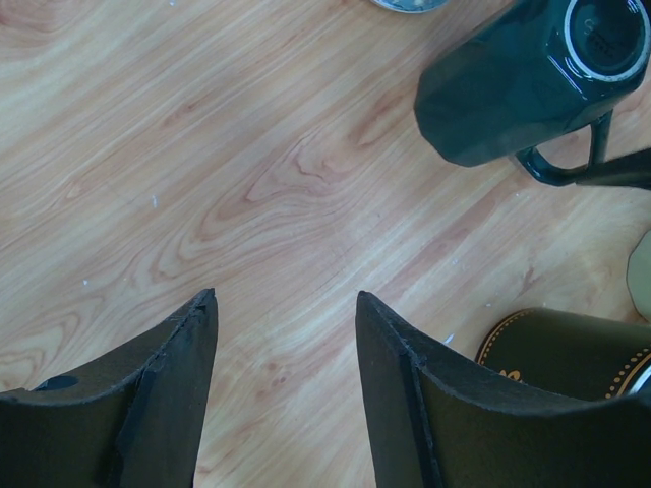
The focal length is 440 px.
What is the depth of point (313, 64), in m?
0.290
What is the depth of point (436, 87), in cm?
27.4
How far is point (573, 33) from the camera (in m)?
0.196
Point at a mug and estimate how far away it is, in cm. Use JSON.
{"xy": [531, 81], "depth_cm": 21.2}
